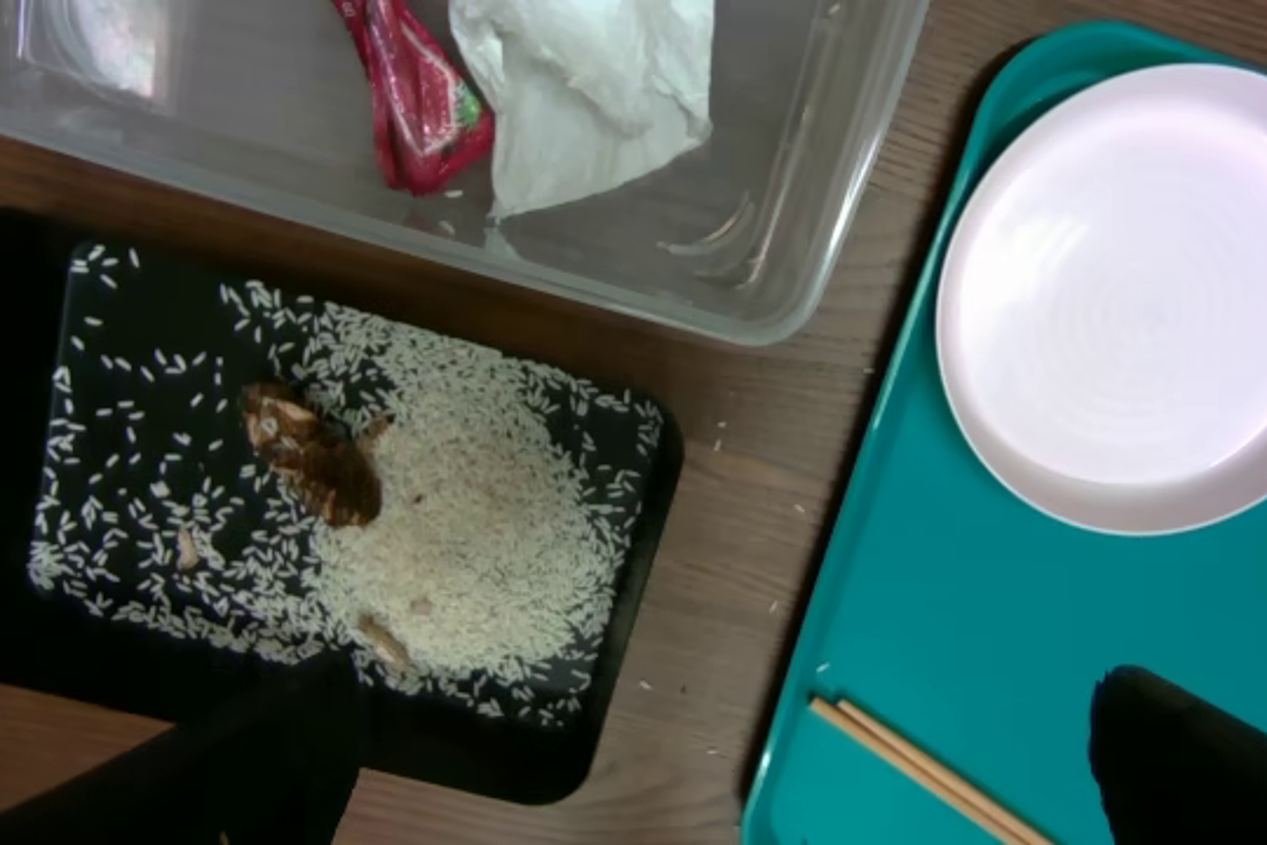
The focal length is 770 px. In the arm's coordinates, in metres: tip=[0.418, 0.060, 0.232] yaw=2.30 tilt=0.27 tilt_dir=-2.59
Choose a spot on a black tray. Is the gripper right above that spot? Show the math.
Black tray: at (59, 653)
Where the gripper would land: (703, 398)
Offset right in the picture ≈ -0.280 m
Offset up in the picture ≈ -0.113 m
Picture right, in the arm's axes = (cos(yaw), sin(yaw)) = (cos(2.30), sin(2.30)) = (-0.666, 0.746)
Picture up, in the arm's axes = (-sin(yaw), cos(yaw)) = (-0.746, -0.666)
Move = offset right × picture right + offset up × picture up = -0.280 × (-0.666, 0.746) + (-0.113) × (-0.746, -0.666) = (0.271, -0.134) m
Target = tip + move = (0.418, 0.060) + (0.271, -0.134) = (0.689, -0.074) m
Distance to move = √(0.271² + (-0.134)²) = 0.302 m
Lined up (within 0.02 m)? 0.302 ≥ 0.02, so no
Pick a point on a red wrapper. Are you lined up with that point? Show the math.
Red wrapper: at (435, 120)
Where the gripper would land: (703, 398)
Offset right in the picture ≈ -0.099 m
Offset up in the picture ≈ 0.106 m
Picture right, in the arm's axes = (cos(yaw), sin(yaw)) = (cos(2.30), sin(2.30)) = (-0.666, 0.746)
Picture up, in the arm's axes = (-sin(yaw), cos(yaw)) = (-0.746, -0.666)
Move = offset right × picture right + offset up × picture up = -0.099 × (-0.666, 0.746) + 0.106 × (-0.746, -0.666) = (-0.013, -0.144) m
Target = tip + move = (0.418, 0.060) + (-0.013, -0.144) = (0.405, -0.084) m
Distance to move = √((-0.013)² + (-0.144)²) = 0.145 m
Lined up (within 0.02 m)? 0.145 ≥ 0.02, so no
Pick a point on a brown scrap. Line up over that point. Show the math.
Brown scrap: at (299, 444)
Where the gripper would land: (703, 398)
Offset right in the picture ≈ -0.163 m
Offset up in the picture ≈ -0.018 m
Picture right, in the arm's axes = (cos(yaw), sin(yaw)) = (cos(2.30), sin(2.30)) = (-0.666, 0.746)
Picture up, in the arm's axes = (-sin(yaw), cos(yaw)) = (-0.746, -0.666)
Move = offset right × picture right + offset up × picture up = -0.163 × (-0.666, 0.746) + (-0.018) × (-0.746, -0.666) = (0.122, -0.110) m
Target = tip + move = (0.418, 0.060) + (0.122, -0.110) = (0.540, -0.050) m
Distance to move = √(0.122² + (-0.110)²) = 0.164 m
Already lined up (within 0.02 m)? 0.164 ≥ 0.02, so no
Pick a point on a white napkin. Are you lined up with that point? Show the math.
White napkin: at (592, 66)
Where the gripper would land: (703, 398)
Offset right in the picture ≈ -0.040 m
Offset up in the picture ≈ 0.123 m
Picture right, in the arm's axes = (cos(yaw), sin(yaw)) = (cos(2.30), sin(2.30)) = (-0.666, 0.746)
Picture up, in the arm's axes = (-sin(yaw), cos(yaw)) = (-0.746, -0.666)
Move = offset right × picture right + offset up × picture up = -0.040 × (-0.666, 0.746) + 0.123 × (-0.746, -0.666) = (-0.065, -0.112) m
Target = tip + move = (0.418, 0.060) + (-0.065, -0.112) = (0.353, -0.052) m
Distance to move = √((-0.065)² + (-0.112)²) = 0.129 m
Lined up (within 0.02 m)? 0.129 ≥ 0.02, so no
